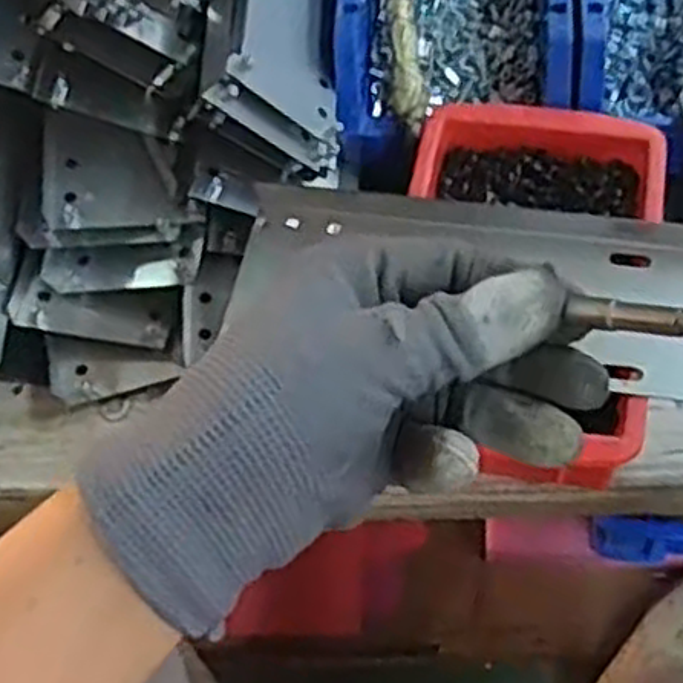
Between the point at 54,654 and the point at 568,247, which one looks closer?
the point at 54,654

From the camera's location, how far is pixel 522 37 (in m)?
0.445

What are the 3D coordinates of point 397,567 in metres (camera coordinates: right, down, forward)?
(0.042, 0.164, 0.751)

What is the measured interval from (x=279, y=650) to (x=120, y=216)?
16.98 inches

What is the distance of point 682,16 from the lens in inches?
17.26

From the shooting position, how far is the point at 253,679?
42.05 inches

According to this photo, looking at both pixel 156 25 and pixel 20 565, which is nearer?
pixel 20 565

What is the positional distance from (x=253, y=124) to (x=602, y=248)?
0.141 meters

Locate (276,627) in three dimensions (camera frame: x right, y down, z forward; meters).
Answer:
(-0.045, 0.202, 0.739)

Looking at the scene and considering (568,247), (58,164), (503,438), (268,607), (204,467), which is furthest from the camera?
(268,607)

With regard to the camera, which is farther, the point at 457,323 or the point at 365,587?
the point at 365,587

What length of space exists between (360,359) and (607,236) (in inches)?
5.72

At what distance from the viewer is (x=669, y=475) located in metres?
0.383

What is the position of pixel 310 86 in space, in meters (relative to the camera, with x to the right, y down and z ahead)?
(-0.013, -0.105, 0.409)

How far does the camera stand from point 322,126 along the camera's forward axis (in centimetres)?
40.0

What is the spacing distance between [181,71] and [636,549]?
47.0 cm

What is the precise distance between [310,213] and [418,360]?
13.5 cm

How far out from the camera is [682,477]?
38.3cm

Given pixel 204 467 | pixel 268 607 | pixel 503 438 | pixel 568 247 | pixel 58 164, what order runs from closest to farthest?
pixel 204 467, pixel 503 438, pixel 568 247, pixel 58 164, pixel 268 607

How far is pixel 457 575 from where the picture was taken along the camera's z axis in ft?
2.454

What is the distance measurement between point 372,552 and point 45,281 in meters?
0.400

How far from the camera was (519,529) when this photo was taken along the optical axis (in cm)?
74.0

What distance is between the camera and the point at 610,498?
38.6 cm
